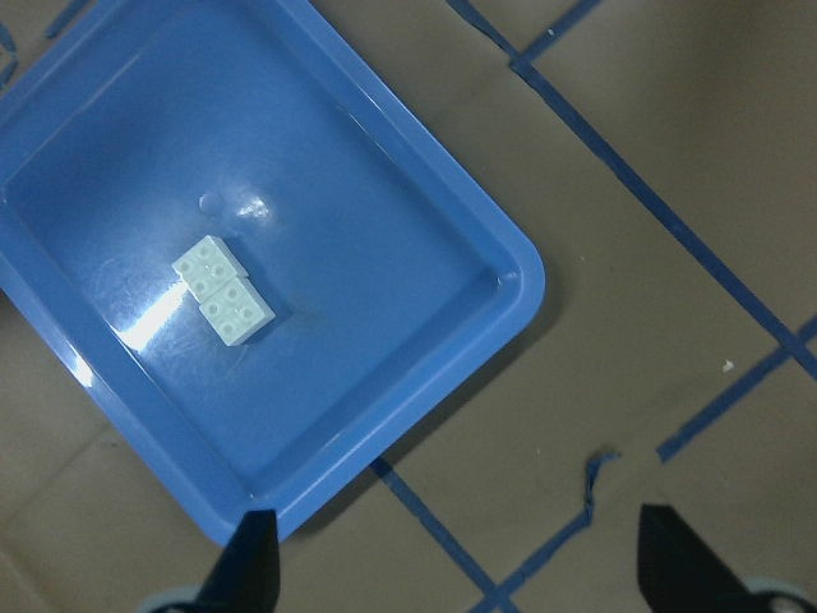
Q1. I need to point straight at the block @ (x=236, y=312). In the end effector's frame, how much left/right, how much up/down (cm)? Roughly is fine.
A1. 12 cm left; 3 cm up.

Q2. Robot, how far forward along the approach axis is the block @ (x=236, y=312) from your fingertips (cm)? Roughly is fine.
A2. About 22 cm.

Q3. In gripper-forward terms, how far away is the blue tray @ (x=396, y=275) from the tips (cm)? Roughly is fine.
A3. About 23 cm.

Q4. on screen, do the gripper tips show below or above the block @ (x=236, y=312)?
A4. Below.

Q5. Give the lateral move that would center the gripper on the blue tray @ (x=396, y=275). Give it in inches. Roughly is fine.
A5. 1 in left.

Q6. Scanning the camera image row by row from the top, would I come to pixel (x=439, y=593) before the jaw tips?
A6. No.

